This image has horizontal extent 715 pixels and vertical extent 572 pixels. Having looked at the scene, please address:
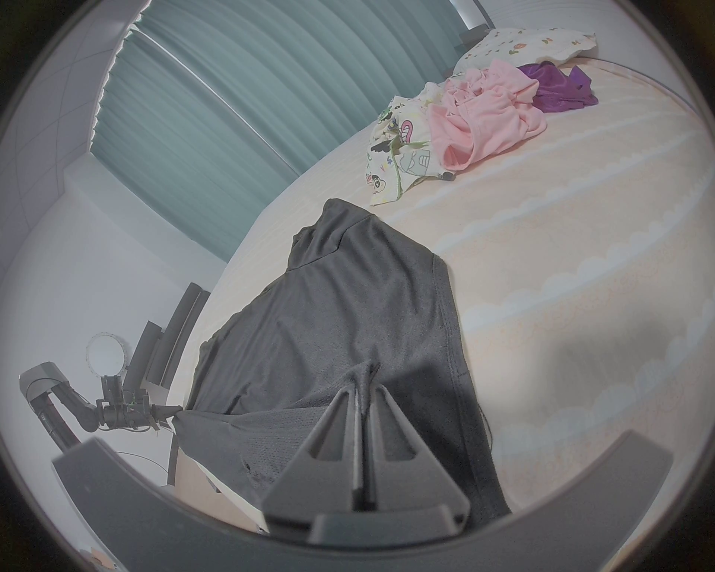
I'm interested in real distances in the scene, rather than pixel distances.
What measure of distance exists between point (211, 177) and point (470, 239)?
2.24 m

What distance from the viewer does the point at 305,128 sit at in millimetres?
1188

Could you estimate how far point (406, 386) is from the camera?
115mm

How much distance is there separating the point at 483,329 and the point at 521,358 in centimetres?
2.9

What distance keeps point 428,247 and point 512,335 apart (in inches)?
4.11

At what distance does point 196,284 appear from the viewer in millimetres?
1849

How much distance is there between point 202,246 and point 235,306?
2.31 m

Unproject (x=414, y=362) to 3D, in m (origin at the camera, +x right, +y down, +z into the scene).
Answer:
(0.038, 0.052, 0.122)

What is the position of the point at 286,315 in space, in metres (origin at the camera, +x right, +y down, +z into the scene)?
(-0.096, 0.039, 0.250)

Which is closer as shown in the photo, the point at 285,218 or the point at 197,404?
the point at 197,404

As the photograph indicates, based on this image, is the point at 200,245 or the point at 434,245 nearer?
the point at 434,245

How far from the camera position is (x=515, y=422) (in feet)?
0.23

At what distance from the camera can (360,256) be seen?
0.691 feet

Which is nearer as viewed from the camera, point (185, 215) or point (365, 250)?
point (365, 250)

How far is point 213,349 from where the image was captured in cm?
34.6

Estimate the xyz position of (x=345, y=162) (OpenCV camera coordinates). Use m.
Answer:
(-0.039, -0.405, 0.569)

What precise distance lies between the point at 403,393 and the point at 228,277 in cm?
85.5

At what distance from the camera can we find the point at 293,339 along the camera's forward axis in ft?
0.70

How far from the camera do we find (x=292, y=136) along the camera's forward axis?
1232 mm

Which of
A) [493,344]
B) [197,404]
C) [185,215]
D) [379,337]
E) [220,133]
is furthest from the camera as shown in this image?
[185,215]

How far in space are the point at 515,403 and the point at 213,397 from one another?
399 millimetres

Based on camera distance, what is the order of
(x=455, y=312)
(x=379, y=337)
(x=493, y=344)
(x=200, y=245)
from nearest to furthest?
1. (x=493, y=344)
2. (x=455, y=312)
3. (x=379, y=337)
4. (x=200, y=245)

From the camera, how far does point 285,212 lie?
672mm
